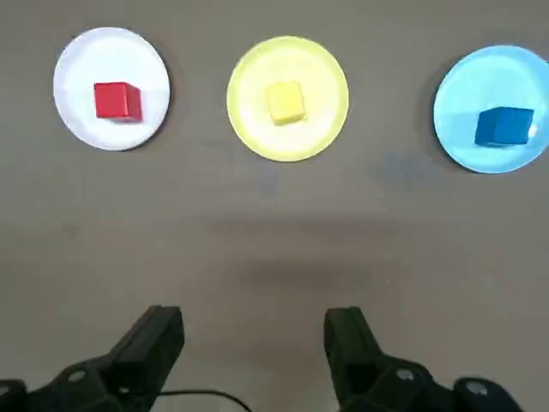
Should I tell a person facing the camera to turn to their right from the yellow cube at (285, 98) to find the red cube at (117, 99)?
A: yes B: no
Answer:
A
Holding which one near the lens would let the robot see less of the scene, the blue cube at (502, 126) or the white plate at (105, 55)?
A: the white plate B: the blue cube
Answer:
A
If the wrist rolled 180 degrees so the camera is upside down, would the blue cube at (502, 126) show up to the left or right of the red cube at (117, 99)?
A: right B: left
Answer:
B
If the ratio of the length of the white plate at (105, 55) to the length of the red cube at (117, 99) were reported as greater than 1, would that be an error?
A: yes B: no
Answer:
B
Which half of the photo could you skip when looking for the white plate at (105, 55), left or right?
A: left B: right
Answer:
B
